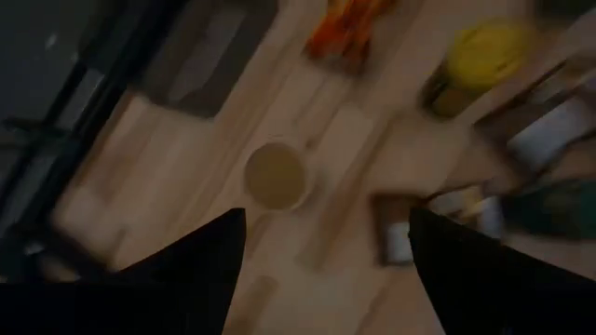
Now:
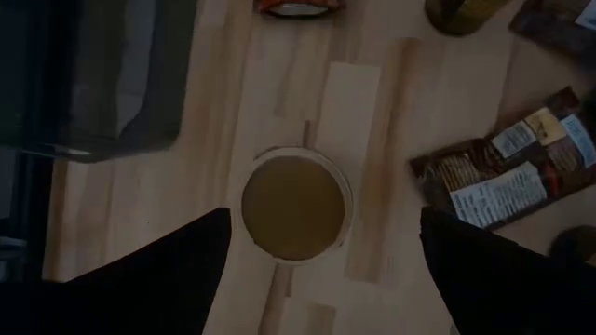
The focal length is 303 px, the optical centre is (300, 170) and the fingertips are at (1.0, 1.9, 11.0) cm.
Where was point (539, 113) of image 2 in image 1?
[473, 188]
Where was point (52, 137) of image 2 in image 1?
[131, 80]
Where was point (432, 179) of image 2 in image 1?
[381, 212]
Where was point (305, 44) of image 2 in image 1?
[328, 88]
